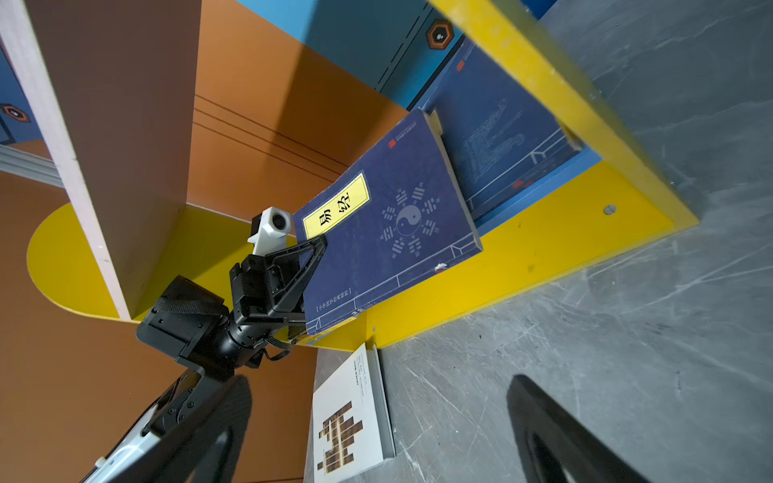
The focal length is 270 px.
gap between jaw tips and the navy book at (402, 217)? 148 millimetres
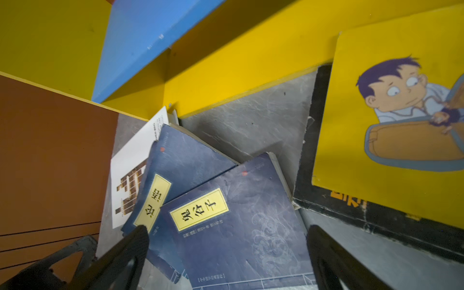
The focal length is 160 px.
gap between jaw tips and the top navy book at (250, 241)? 125 millimetres
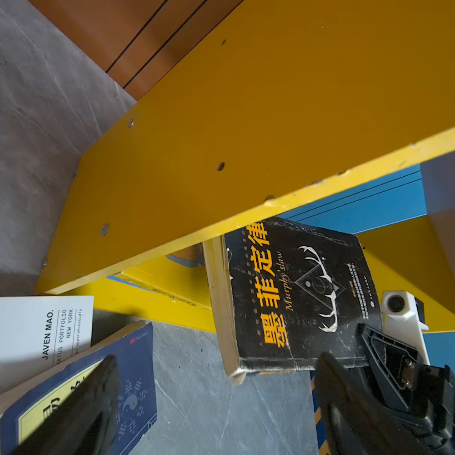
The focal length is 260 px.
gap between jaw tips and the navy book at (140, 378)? 295 millimetres
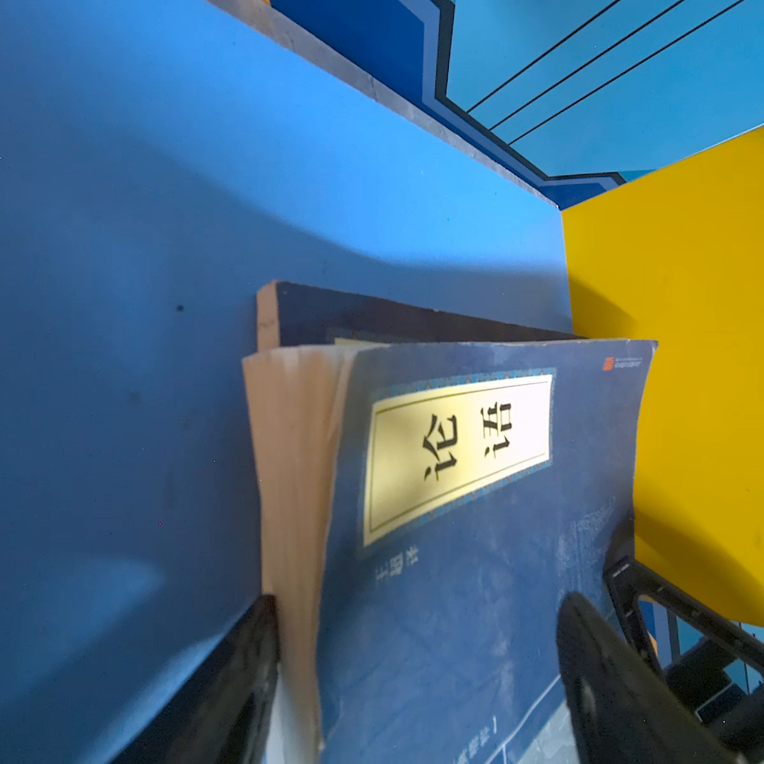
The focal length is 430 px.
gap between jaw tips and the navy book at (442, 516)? 24 millimetres
